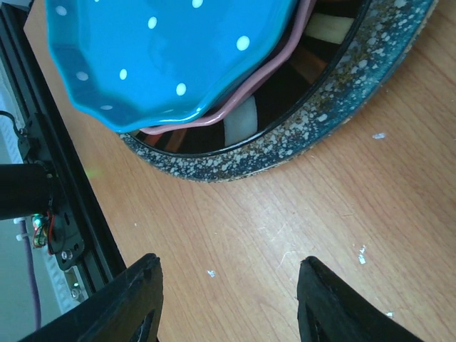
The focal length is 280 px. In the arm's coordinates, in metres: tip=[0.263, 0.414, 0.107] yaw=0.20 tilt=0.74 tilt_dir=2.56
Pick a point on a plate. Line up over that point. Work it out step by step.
Plate: at (143, 63)
Spot straight below the gripper: (315, 221)
Gap right in the picture ≈ -0.087 m
Gap up in the picture ≈ 0.100 m
Picture right, in the arm's axes = (cos(yaw), sin(yaw)) = (cos(0.20), sin(0.20)) = (0.980, 0.199)
Picture up, in the arm's axes = (-sin(yaw), cos(yaw)) = (-0.199, 0.980)
Move = gap right · picture right + gap up · picture up = -0.087 · (0.980, 0.199) + 0.100 · (-0.199, 0.980) = (-0.105, 0.081) m
New position = tip + move = (0.263, 0.414) + (-0.105, 0.081) = (0.158, 0.495) m
Distance to move = √((-0.105)² + 0.081²) = 0.133 m
Lined up to begin with (within 0.02 m)? 0.133 ≥ 0.02, so no
